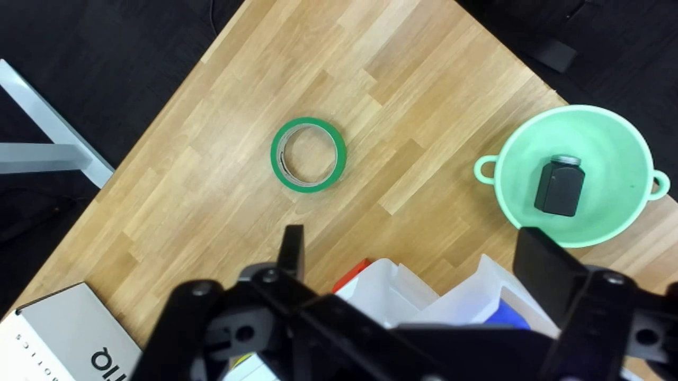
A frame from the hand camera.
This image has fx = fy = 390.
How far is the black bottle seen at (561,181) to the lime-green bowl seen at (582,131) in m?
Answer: Around 0.074 m.
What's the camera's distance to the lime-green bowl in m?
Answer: Estimated at 0.465 m.
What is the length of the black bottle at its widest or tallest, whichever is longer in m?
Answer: Approximately 0.069 m.
